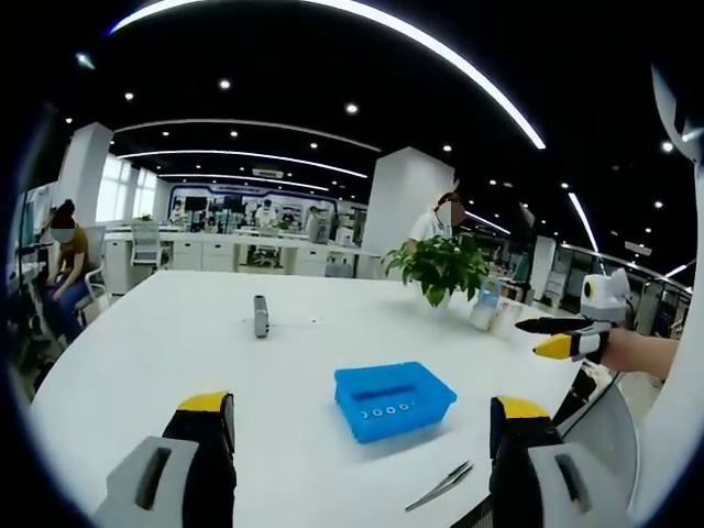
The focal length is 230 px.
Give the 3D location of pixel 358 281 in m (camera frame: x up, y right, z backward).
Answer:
(0.019, -0.040, -1.253)

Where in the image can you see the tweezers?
[440, 484]

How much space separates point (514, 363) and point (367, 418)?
1.578 feet

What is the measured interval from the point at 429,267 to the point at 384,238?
2556 millimetres

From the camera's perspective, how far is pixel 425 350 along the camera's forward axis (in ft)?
1.880

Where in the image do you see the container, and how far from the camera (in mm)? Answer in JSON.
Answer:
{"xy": [424, 387], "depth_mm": 378}

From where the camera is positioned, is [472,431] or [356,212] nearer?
[472,431]

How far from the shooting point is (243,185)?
4.720 metres

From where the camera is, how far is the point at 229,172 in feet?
14.715

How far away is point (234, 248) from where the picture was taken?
2333 millimetres

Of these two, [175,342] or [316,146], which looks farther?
[316,146]

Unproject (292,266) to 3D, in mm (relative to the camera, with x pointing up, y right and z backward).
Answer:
(235, -964, -2940)

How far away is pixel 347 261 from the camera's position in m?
4.052

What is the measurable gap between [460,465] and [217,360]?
1.467 feet

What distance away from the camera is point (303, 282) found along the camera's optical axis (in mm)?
1043

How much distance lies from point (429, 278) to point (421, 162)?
274.4 cm

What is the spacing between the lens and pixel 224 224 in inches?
177.07

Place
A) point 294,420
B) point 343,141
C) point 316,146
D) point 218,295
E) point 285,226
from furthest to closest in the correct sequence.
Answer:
1. point 285,226
2. point 316,146
3. point 343,141
4. point 218,295
5. point 294,420

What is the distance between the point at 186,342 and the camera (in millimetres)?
377
